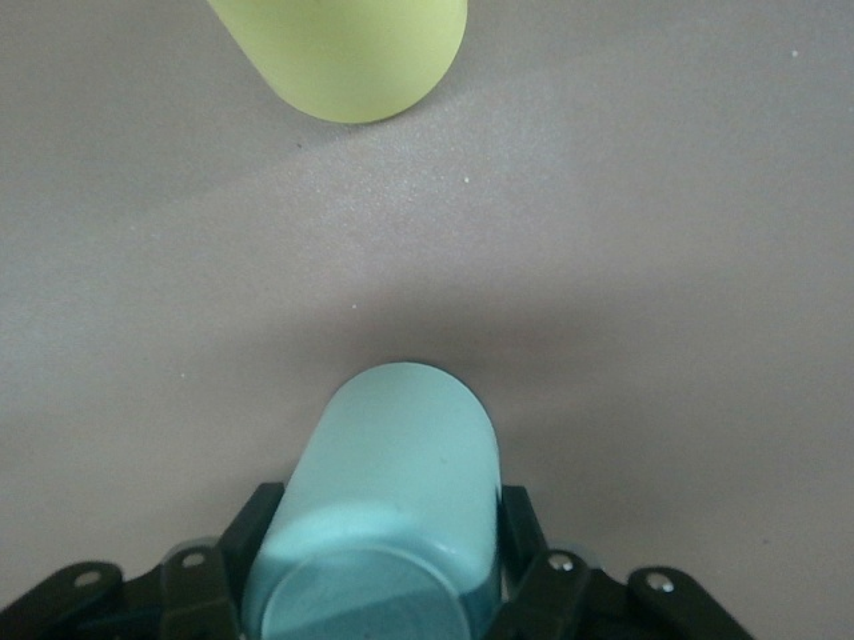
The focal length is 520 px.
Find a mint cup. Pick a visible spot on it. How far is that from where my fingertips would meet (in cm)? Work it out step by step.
Where the fingertips would meet: pixel (396, 510), depth ~ 16.4 cm
Mint cup: pixel (380, 546), depth ~ 10.9 cm
Ahead = object depth - fingertip depth = 10.9 - 16.4 = -5.5 cm
Right of the fingertips ~ 0.0 cm
Down from the fingertips ~ -1.2 cm
Total distance = sqrt(ahead**2 + right**2 + down**2) = sqrt((-5.5)**2 + 0.0**2 + (-1.2)**2) = 5.6 cm
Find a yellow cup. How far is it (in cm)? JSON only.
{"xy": [348, 60], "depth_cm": 13.3}
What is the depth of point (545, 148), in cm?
17.2
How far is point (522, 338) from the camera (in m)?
0.181
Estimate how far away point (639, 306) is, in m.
0.177
